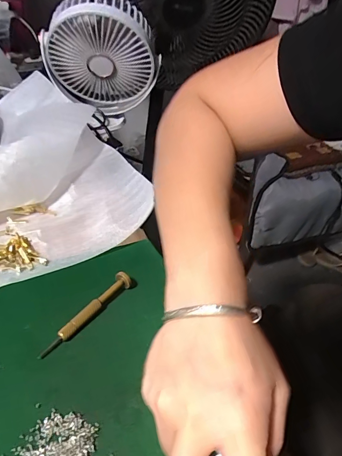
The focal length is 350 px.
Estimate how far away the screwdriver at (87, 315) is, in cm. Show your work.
Edge pixels: (38, 357), (132, 279)
Physical size across the line of sight ~ 9.8 cm
Apparent size = sqrt((132 - 38)**2 + (357 - 279)**2) = 122 px
Depth = focal length * physical size / apparent size = 350 * 9.8 / 122 = 28.1 cm
